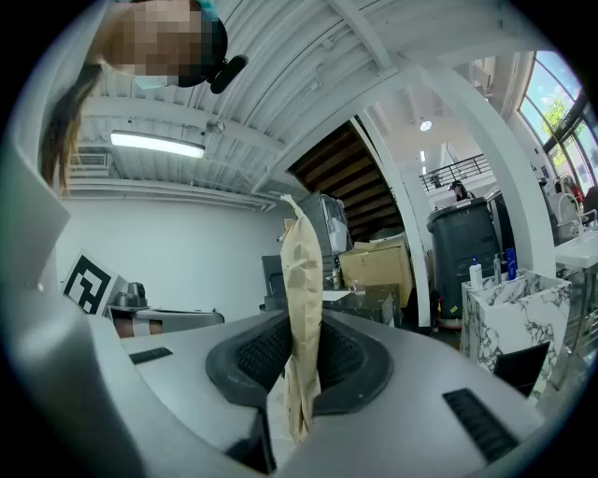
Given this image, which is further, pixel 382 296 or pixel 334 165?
pixel 334 165

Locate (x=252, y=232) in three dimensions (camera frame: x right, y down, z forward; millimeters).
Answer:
(-1090, -130, 3059)

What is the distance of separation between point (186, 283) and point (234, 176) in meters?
2.145

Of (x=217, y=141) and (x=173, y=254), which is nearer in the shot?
(x=217, y=141)

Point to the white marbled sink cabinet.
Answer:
(518, 303)

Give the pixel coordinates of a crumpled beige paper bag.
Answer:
(302, 266)

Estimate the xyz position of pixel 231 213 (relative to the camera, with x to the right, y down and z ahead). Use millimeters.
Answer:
(-1509, -548, 2827)

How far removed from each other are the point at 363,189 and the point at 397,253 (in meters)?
1.863

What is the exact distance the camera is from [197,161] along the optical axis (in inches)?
71.95

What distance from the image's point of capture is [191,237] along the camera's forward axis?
220.5 cm

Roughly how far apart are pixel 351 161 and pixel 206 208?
9.281ft

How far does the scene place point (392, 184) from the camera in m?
1.073

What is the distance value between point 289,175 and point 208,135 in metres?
1.411

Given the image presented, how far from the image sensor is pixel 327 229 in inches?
65.10

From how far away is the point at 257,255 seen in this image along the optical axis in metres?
2.996

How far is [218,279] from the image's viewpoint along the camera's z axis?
2.349 meters

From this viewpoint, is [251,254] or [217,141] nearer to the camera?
[217,141]

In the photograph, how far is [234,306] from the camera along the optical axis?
2.402 meters

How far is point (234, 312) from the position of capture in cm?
236.1
